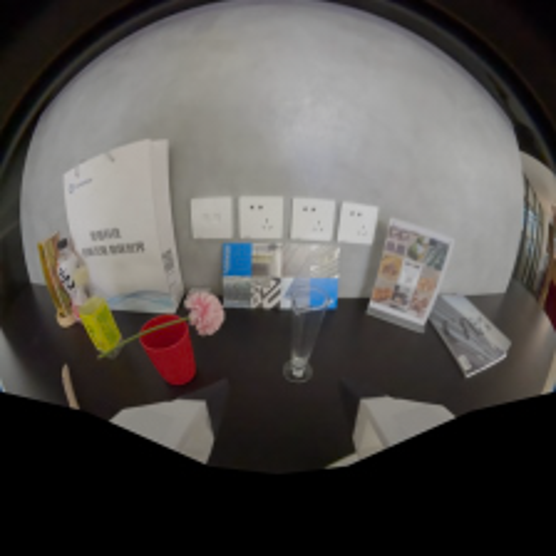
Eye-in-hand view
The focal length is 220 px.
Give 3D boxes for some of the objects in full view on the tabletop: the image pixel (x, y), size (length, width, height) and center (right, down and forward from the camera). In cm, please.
1. clear glass vase: [311, 306], [4.5, 3.2, 14.4], [3.3, 8.7, 27.8] cm

